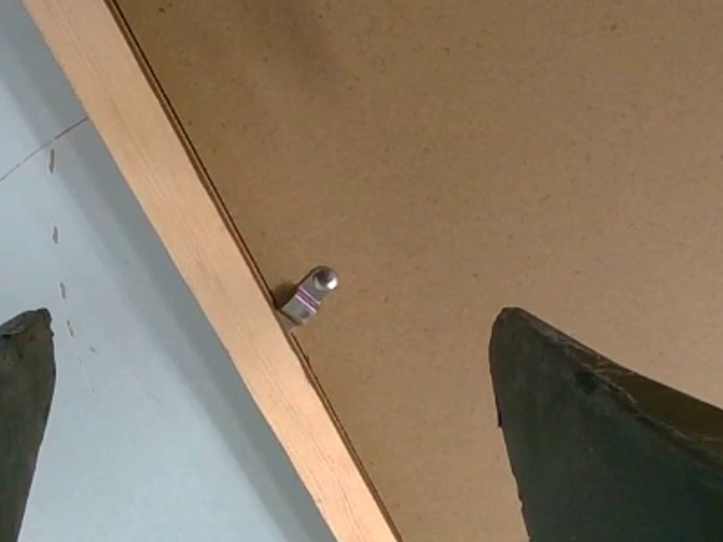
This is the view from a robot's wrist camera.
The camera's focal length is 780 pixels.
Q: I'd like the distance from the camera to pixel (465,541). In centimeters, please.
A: 24.5
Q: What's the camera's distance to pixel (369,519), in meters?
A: 0.221
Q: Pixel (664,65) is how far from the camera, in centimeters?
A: 19.0
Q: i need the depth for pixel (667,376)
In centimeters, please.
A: 23.2
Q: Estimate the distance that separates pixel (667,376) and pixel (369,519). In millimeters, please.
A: 93
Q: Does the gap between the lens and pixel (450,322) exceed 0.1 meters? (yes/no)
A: Yes.
